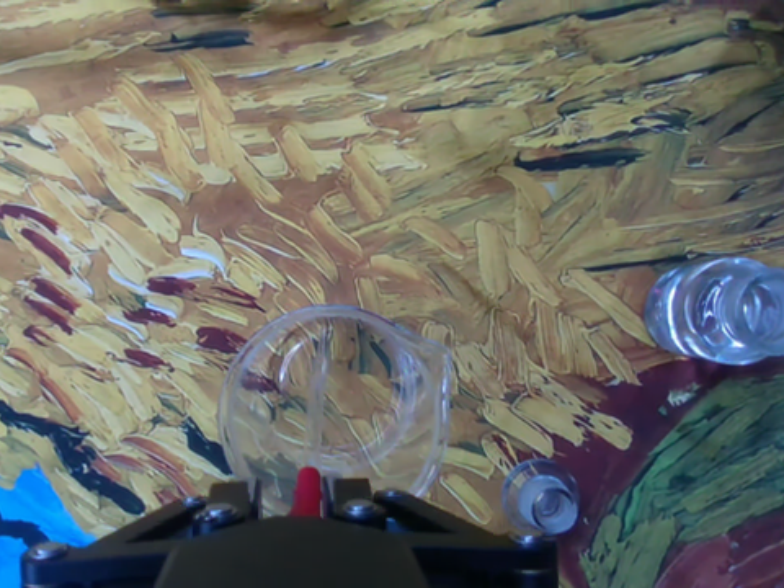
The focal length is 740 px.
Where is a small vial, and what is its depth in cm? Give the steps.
Pixel: (730, 307)
Edges: (731, 258), (731, 363)
Apparent size = 363 - 258 = 105 px
Real size: about 4.5 cm
Distance = focal length * real size / apparent size = 740 * 4.5 / 105 = 31.7 cm
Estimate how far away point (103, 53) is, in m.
0.387
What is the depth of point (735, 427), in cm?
37.1
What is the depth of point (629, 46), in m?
0.376
